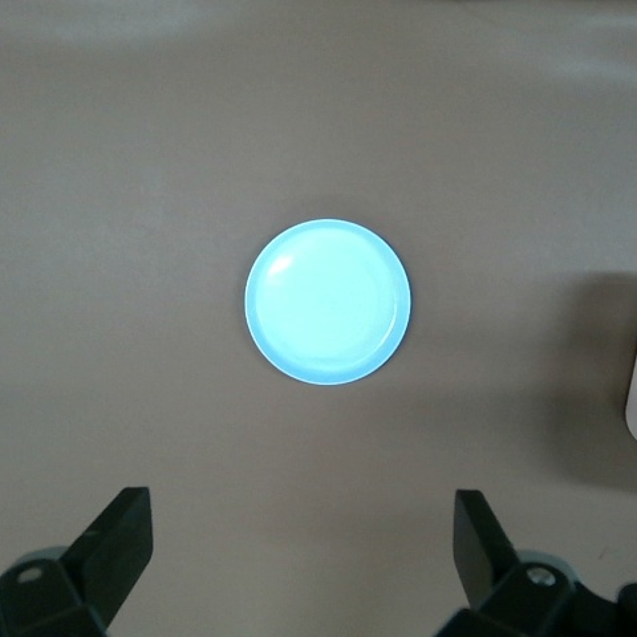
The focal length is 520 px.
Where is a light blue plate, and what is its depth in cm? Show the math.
Pixel: (328, 288)
Opposite edges: (328, 219), (328, 384)
Apparent size = 384 - 219 = 165 px
Physical size: about 18.6 cm
Depth = focal length * physical size / apparent size = 520 * 18.6 / 165 = 58.6 cm
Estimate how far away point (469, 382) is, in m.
0.60
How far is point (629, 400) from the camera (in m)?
0.59
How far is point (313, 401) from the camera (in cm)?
60.5
